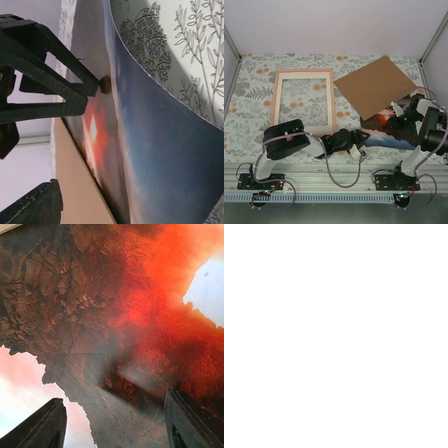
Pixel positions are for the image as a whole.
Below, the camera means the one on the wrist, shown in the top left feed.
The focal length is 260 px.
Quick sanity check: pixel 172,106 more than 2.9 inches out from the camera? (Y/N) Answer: Y.
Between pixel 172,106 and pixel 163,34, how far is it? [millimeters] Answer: Around 42 millimeters.
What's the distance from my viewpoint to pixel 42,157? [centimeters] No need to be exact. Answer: Around 76 centimeters.
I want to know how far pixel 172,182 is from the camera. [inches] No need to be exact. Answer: Around 5 inches.
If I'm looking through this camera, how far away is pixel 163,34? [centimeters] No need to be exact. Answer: Around 14 centimeters.
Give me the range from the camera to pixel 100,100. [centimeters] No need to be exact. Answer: Around 25 centimeters.
